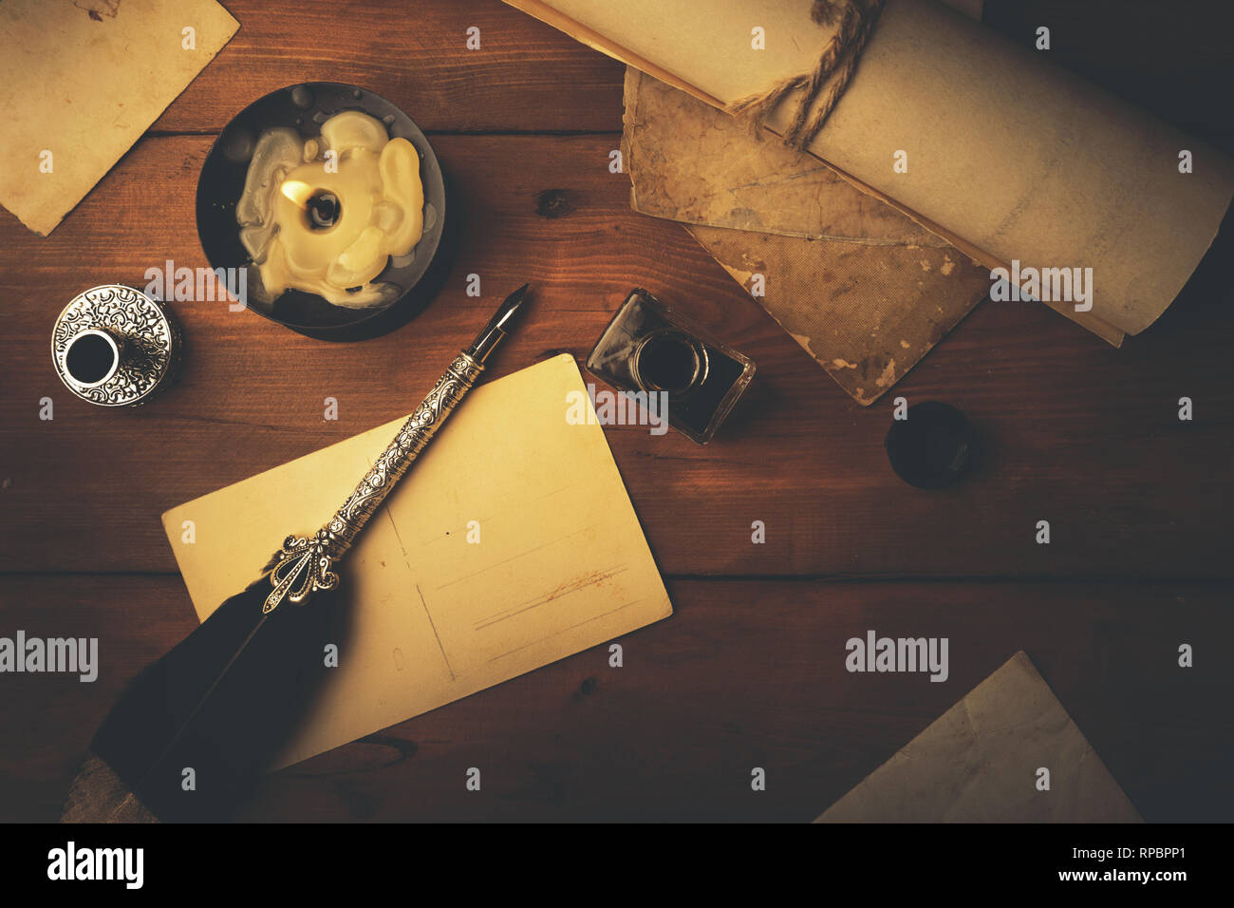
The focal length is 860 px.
Prompt: Please, the length of the ornate silver pen handle at (383, 477)? In centimeters, please.
Response: 13.3 centimeters.

Prompt: Set the gripper width for the quill pen at (262, 644): how wide is it? In centimeters, please.
Response: 3.9 centimeters.

Prompt: For a two-finger grasp, how wide is the candle at (329, 209)? In centimeters, please.
Response: 6.0 centimeters.

Prompt: How wide should I open the fingers to get around the round metal dish at (308, 126)? In centimeters, please.
Response: 8.0 centimeters.

Prompt: From end to end, how long is the aged yellowed paper at (448, 551)? In centimeters, please.
Response: 14.7 centimeters.

